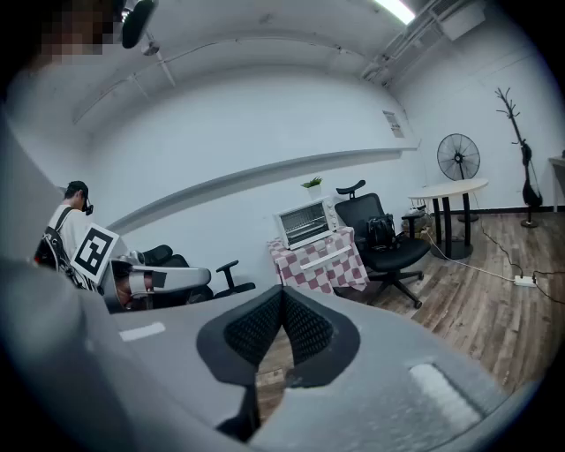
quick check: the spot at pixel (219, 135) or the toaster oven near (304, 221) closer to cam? The toaster oven near (304, 221) is nearer the lens.
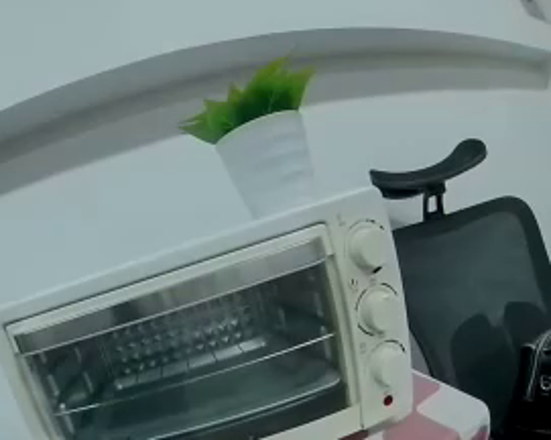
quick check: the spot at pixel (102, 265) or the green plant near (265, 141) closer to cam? The green plant near (265, 141) is nearer the lens.
